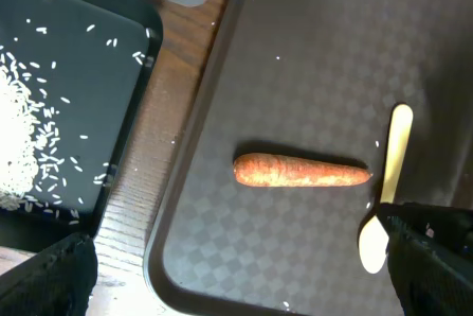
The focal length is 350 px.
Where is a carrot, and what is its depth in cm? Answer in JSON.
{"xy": [264, 170], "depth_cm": 28.2}
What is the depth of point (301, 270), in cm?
32.0
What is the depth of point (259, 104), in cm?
30.0
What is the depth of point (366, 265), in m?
0.337
